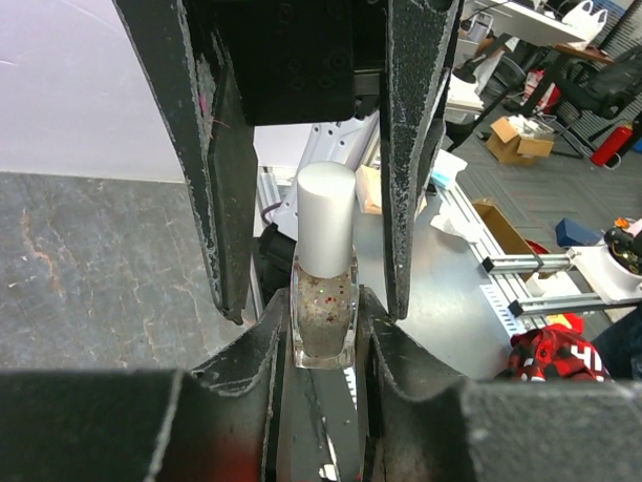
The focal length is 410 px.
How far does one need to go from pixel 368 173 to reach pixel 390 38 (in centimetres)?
79.7

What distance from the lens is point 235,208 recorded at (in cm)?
12.3

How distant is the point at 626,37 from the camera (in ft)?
12.449

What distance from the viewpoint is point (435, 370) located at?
0.270 feet

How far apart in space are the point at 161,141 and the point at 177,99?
732 mm

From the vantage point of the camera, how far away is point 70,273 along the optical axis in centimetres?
60.1

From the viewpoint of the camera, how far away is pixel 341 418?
56.7 centimetres

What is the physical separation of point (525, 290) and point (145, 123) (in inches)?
32.69

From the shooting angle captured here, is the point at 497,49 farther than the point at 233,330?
Yes

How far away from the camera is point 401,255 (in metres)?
0.108

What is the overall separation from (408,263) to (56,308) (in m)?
0.597

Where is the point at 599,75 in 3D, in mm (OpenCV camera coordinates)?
(2467, -1469, 3539)

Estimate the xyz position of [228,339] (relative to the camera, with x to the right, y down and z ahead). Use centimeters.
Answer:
(-13.5, 14.4, 60.2)

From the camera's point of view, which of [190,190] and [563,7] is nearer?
[190,190]

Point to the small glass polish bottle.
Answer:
[324,310]

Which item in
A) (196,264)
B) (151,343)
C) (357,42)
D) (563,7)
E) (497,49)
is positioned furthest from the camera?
(563,7)

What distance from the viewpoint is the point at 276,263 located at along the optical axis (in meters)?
0.594

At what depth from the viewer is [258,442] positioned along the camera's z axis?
6.4 cm
